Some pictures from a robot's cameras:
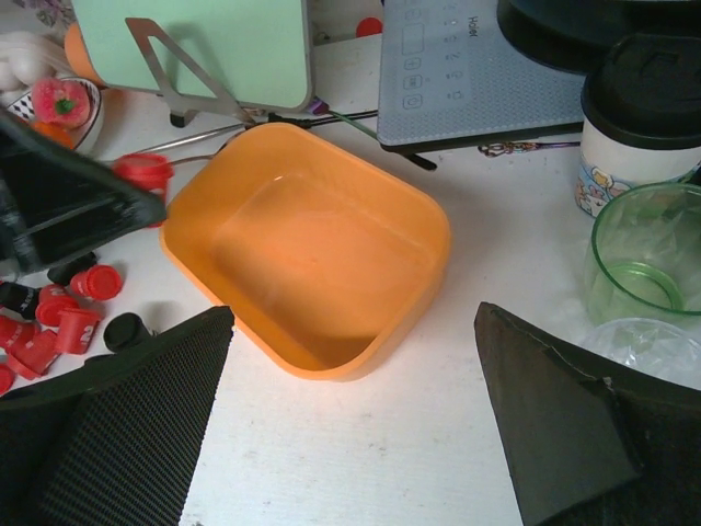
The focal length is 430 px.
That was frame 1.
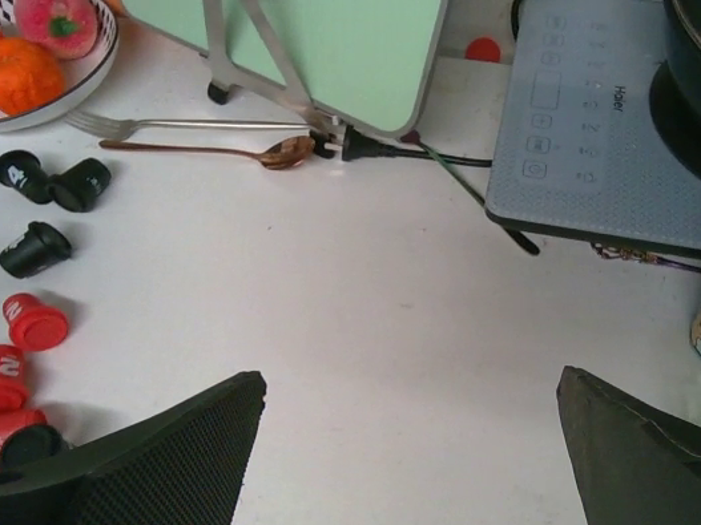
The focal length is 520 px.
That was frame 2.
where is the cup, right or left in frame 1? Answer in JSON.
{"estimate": "right"}
